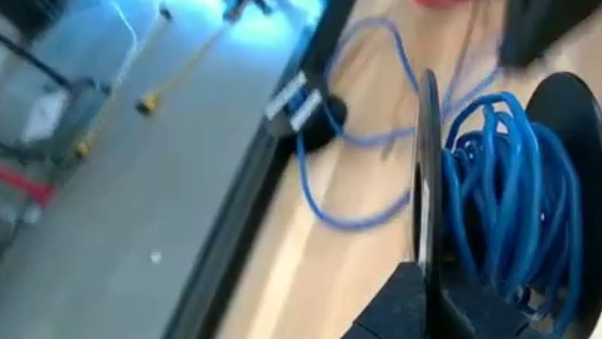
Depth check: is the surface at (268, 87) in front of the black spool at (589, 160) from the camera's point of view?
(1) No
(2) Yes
(1)
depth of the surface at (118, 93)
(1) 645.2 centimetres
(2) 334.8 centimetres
(2)
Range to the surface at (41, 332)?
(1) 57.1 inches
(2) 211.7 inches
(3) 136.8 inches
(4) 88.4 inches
(4)
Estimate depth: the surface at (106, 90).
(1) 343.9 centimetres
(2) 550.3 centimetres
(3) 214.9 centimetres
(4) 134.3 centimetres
(1)
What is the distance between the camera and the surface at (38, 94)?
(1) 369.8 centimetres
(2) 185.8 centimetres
(1)
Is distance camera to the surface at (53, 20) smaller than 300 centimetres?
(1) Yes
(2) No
(2)
